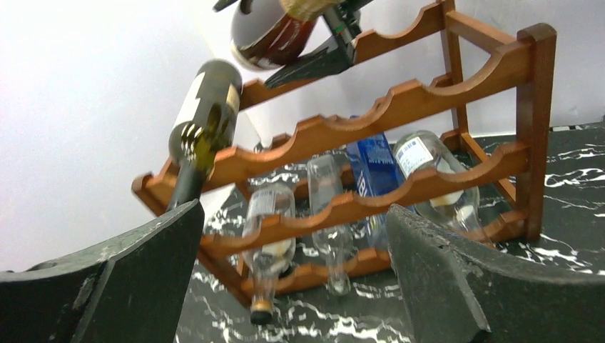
**Question:** Which way should the wrist shift in the image, left or right, to go from hovering above the green bottle at x=207, y=114 to hovering above the blue bottle at x=375, y=168?
**Answer:** Right.

**Question:** If the items were numbered upward starting from the bottom of the picture, which of the green bottle at x=207, y=114 or the blue bottle at x=375, y=168 gets the smaller number?
**Answer:** The blue bottle.

**Question:** Coming at the blue bottle at x=375, y=168 from the side opposite the gripper: is that from the left or right in the image?
**Answer:** Right.

